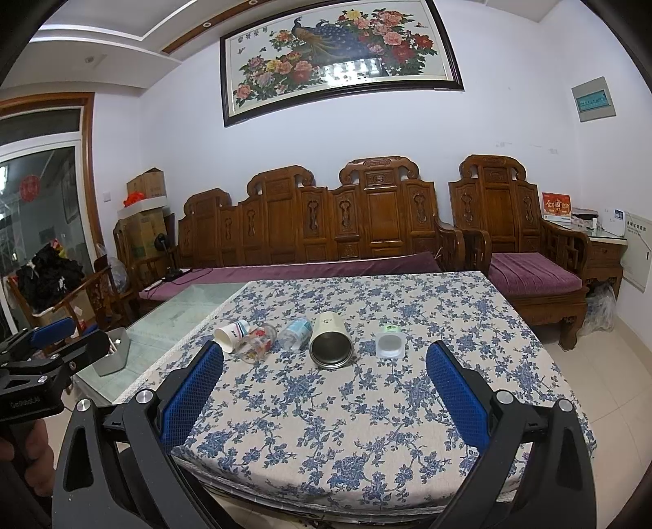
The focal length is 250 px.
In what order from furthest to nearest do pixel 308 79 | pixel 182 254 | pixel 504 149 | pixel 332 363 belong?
pixel 182 254 → pixel 308 79 → pixel 504 149 → pixel 332 363

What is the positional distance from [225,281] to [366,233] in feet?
3.181

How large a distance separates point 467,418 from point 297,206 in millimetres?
1731

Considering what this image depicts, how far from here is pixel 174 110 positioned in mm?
1704

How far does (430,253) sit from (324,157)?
0.960m

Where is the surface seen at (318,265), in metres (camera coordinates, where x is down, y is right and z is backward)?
(-0.056, -0.041, -1.577)

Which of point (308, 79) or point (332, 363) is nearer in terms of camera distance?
point (332, 363)

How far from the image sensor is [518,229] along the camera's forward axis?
128.0 cm

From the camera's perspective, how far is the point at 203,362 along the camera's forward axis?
0.093 m

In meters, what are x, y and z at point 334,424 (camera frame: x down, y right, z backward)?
(0.250, 0.016, -0.364)

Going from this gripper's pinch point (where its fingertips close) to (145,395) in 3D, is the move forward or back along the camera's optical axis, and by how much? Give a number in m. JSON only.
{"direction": "back", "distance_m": 0.065}

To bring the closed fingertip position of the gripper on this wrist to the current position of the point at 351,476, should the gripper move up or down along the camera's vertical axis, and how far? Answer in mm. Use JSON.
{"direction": "down", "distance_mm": 246}

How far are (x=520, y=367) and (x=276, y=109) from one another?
1983 millimetres

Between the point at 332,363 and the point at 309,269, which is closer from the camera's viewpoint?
the point at 332,363

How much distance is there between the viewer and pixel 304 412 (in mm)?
397

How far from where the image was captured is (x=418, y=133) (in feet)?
4.540

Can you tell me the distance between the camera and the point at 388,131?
143.3cm

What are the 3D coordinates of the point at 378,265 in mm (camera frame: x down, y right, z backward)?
(-48, 307, -1415)

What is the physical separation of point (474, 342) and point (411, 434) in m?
0.290

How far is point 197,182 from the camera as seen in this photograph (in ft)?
6.246

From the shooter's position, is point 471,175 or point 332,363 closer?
point 332,363

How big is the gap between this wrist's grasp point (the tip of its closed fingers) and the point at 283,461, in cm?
30.7

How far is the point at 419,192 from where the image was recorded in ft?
4.820

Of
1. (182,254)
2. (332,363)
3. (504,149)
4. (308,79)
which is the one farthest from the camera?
(182,254)

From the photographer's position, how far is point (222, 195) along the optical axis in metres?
1.855

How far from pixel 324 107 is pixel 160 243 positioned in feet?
5.508

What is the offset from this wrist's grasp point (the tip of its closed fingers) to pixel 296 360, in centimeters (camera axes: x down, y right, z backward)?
(16.0, -6.5, -41.8)
